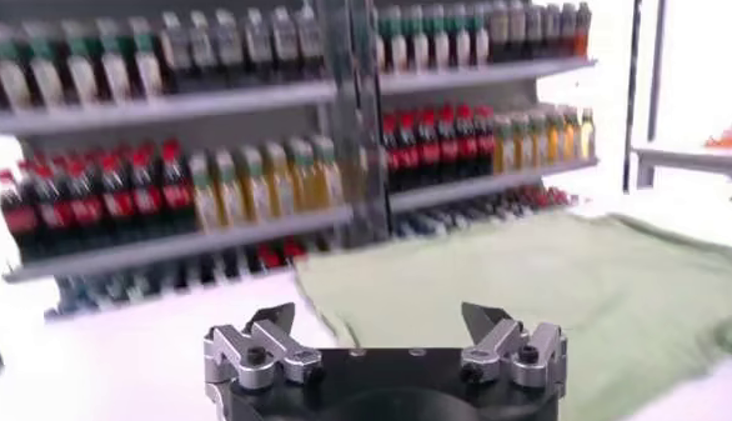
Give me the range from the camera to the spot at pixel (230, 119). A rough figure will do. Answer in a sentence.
The spot at pixel (230, 119) appears at a camera distance of 1027 mm.
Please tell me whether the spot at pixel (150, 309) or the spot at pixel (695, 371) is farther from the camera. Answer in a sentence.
Between the spot at pixel (150, 309) and the spot at pixel (695, 371), the greater distance from the camera belongs to the spot at pixel (150, 309).
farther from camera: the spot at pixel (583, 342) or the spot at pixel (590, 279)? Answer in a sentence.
Comparing how far the spot at pixel (583, 342) and the spot at pixel (590, 279) are from the camera, the farther is the spot at pixel (590, 279).
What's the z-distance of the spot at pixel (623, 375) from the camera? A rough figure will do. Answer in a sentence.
Along the camera's viewing axis, the spot at pixel (623, 375) is 329 mm out.
